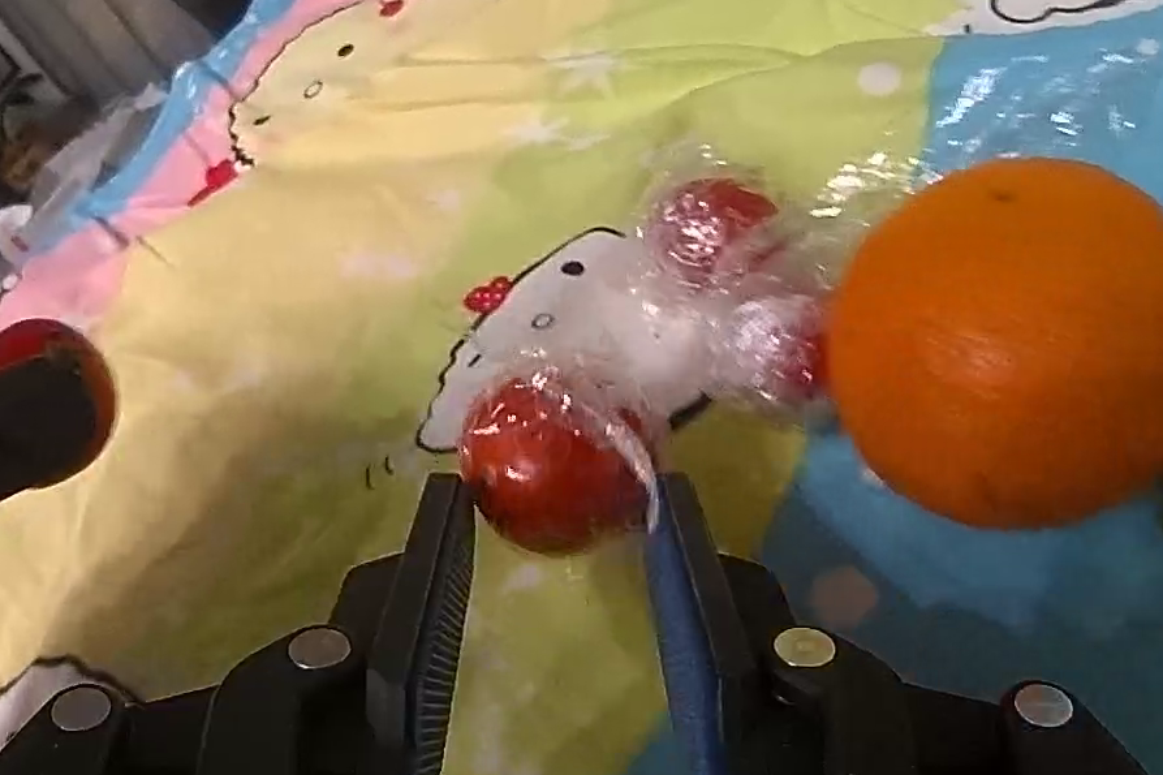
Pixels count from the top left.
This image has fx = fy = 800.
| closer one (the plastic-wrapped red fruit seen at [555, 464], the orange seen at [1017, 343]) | the orange |
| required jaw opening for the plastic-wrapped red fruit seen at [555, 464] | 3 cm |
